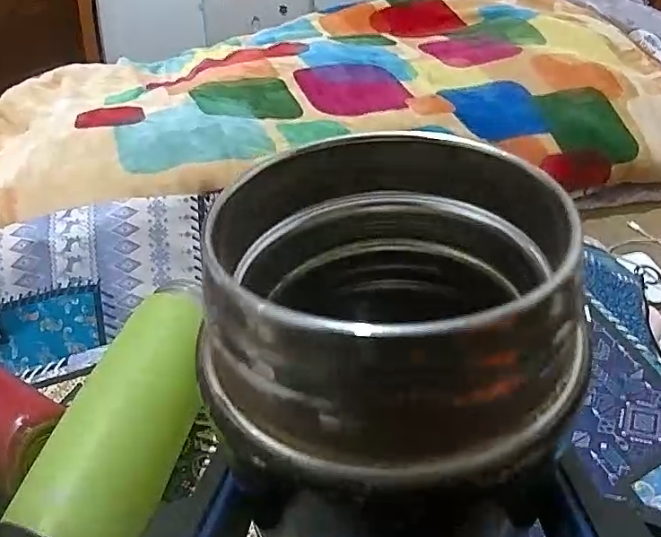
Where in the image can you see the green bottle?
108,421

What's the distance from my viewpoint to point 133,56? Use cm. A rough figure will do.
192

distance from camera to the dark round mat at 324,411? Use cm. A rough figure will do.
No dark round mat visible.

